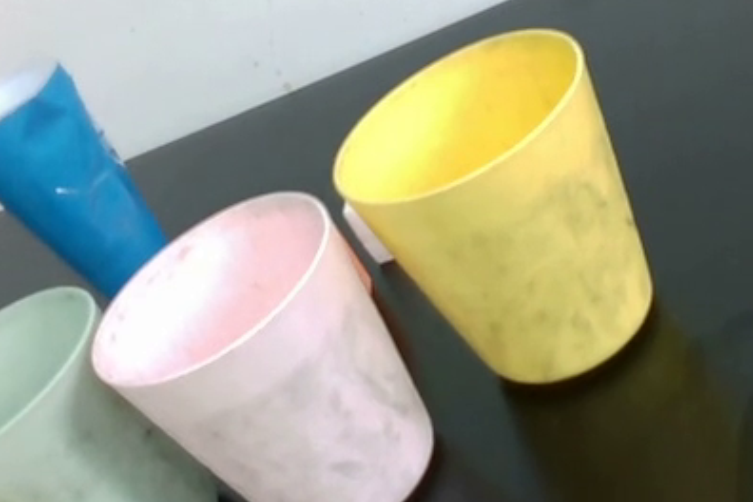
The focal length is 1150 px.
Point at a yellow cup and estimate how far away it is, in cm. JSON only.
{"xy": [506, 212], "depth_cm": 28.6}
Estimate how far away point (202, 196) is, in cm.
55.0
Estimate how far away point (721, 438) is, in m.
0.293
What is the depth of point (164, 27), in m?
0.586
